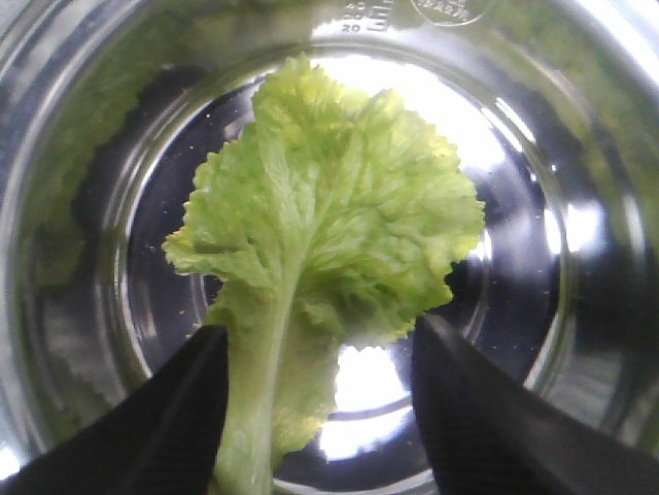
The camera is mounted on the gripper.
How far should I advance the hand so its fingertips are level with the lettuce?
~86 millimeters
Tell me the sideways offset of the lettuce relative to the end effector.
6 millimeters right
